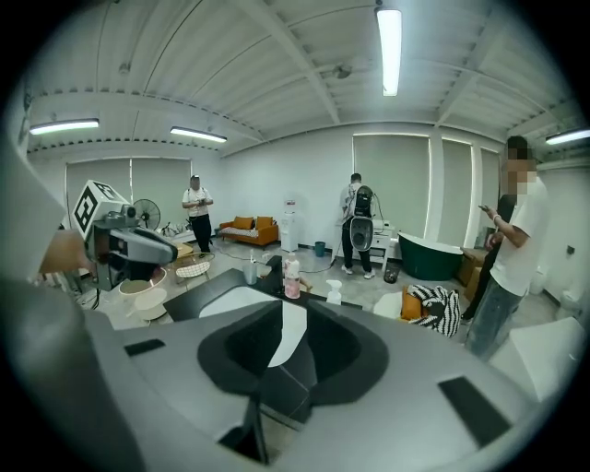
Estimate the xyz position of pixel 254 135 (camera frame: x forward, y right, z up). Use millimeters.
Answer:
(2796, -891, 2321)

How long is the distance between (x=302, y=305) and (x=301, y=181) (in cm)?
292.7

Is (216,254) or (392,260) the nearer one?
(392,260)

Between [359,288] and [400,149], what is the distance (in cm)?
263.1

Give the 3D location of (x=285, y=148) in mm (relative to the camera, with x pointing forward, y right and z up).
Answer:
(3067, -188, 2072)

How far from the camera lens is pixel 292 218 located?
2986mm

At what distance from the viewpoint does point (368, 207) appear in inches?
68.67

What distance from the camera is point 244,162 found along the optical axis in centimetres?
370.7

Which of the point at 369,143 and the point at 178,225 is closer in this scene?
the point at 369,143

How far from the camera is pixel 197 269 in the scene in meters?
1.41

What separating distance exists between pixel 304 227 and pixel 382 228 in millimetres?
1691

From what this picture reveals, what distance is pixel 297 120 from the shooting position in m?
2.44

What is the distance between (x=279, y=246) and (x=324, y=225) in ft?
3.93

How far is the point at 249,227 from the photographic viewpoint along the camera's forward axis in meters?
3.75

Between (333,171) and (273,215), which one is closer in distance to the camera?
(333,171)

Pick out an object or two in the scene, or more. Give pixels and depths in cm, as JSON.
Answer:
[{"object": "pink bottle", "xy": [292, 277], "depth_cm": 56.6}]

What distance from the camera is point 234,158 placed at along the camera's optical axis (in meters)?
3.86

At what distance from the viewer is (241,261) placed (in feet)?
8.79
